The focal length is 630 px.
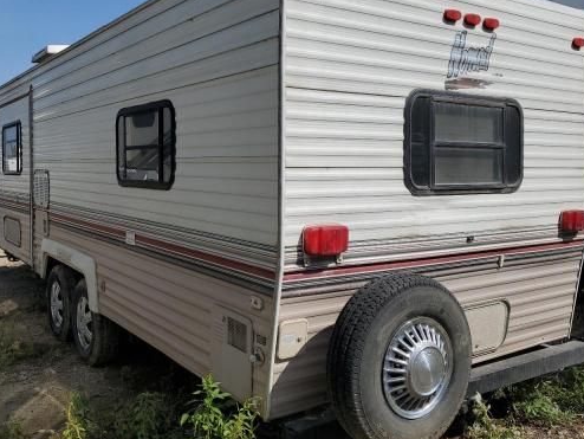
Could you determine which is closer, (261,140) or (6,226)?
(261,140)

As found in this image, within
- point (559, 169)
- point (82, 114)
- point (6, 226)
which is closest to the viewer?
point (559, 169)

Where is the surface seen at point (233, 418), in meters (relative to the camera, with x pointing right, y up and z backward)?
(-0.30, -1.03, -3.27)

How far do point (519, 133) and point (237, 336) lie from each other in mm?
2152

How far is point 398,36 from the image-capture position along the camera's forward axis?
3230 millimetres

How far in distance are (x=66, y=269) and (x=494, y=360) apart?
3.94m

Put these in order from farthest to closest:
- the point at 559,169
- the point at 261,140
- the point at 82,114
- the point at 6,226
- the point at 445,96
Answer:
the point at 6,226
the point at 82,114
the point at 559,169
the point at 445,96
the point at 261,140

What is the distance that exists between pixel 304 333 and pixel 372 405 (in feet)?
1.48

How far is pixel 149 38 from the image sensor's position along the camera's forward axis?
4014 millimetres

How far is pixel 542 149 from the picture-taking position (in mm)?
4067

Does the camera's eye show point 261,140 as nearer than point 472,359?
Yes

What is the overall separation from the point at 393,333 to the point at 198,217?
1.26 m

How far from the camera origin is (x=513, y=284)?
3966mm

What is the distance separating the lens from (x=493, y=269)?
383 centimetres

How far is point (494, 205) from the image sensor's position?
3805mm

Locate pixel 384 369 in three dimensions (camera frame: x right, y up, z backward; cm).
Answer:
(44, -71, -300)

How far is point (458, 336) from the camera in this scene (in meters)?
3.28

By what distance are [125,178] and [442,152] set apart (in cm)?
224

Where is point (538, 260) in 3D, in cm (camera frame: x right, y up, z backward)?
(159, -27, -411)

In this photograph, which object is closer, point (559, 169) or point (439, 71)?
point (439, 71)

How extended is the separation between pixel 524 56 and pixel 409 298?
72.8 inches

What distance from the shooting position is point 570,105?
4.23m

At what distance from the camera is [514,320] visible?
13.2ft
